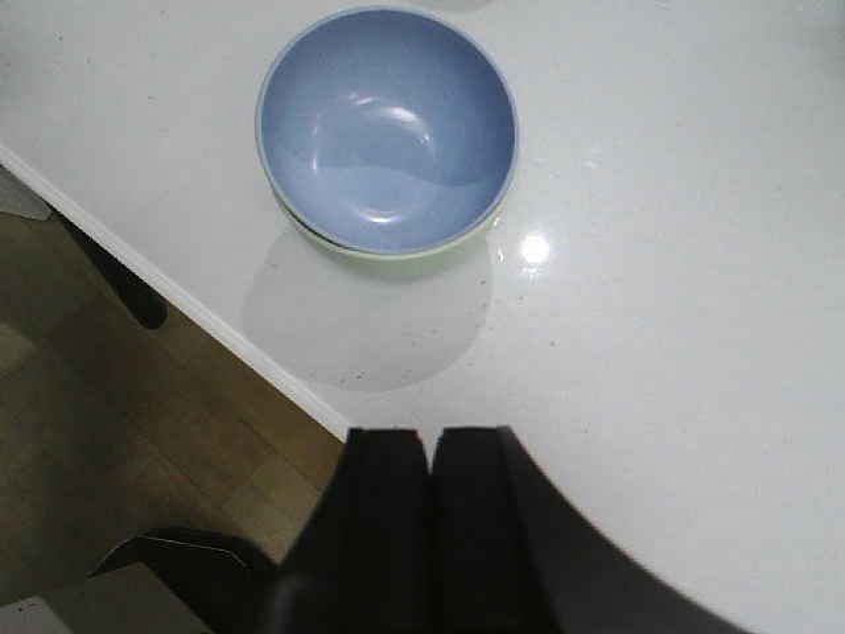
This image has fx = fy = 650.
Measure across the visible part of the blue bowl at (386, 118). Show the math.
Actual size ≈ 13.2 cm
Opposite edges: (256, 132), (515, 132)
Apparent size = 515 − 256 = 259 px
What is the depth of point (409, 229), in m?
0.378
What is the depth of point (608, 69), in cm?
45.2
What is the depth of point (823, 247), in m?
0.382
